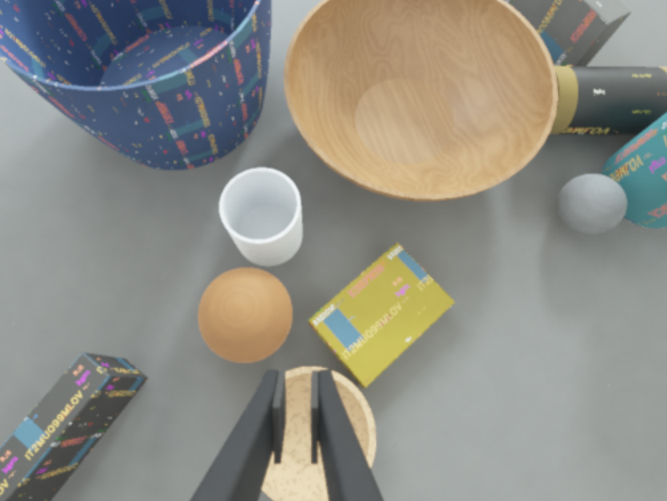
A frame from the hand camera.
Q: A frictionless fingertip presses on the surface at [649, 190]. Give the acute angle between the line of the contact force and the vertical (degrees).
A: Approximately 90°
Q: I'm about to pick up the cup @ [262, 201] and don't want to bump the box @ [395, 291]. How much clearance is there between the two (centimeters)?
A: Approximately 5.0 cm
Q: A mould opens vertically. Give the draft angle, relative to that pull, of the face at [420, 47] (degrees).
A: Approximately 50°
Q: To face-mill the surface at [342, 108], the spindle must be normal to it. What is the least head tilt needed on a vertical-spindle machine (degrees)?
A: Approximately 36°
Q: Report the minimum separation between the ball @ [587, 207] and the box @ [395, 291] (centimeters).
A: Approximately 11.6 cm
